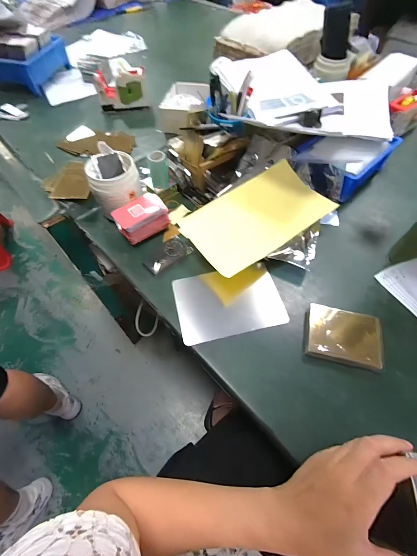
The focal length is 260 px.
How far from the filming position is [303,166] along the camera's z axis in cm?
57.9

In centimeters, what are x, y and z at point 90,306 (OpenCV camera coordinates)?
(-59.8, 14.7, 127.7)

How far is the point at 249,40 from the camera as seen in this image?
821mm

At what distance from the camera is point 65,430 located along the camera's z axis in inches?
38.35

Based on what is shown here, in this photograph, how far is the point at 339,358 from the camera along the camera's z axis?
15.31 inches

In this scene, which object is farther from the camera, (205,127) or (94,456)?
(94,456)

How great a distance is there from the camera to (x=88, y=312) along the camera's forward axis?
1268mm

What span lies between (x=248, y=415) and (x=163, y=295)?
23.5cm

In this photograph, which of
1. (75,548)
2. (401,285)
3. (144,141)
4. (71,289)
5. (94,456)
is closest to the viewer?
(75,548)

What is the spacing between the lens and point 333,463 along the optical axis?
0.258 m

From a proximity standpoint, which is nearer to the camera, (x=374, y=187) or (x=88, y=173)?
(x=88, y=173)

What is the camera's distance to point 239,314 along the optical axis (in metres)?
0.445

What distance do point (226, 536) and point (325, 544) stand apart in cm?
9.3

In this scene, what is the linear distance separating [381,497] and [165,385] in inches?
36.95

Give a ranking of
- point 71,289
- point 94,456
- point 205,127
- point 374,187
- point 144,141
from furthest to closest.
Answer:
point 71,289 > point 94,456 > point 144,141 > point 374,187 > point 205,127

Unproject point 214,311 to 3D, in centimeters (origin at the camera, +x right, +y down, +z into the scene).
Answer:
(0.9, 6.0, 44.9)

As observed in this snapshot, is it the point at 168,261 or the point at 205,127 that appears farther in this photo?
the point at 205,127

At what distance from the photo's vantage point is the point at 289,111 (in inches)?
24.58

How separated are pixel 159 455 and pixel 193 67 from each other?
1536mm

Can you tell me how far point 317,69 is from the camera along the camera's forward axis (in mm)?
753

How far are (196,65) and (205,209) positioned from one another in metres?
0.936

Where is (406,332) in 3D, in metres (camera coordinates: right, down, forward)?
(0.316, 0.088, 0.421)

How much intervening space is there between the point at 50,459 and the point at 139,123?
119.6 cm
